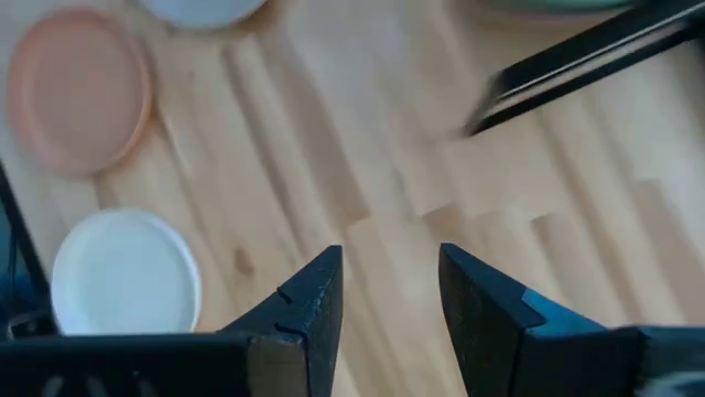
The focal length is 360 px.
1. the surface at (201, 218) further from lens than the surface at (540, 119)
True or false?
true
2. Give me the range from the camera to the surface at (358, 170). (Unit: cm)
36.5 centimetres.
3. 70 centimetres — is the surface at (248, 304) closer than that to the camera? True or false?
true
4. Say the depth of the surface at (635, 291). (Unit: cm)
The camera is 32.3 centimetres from the surface at (635, 291).
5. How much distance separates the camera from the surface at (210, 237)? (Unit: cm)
About 39.6 centimetres.
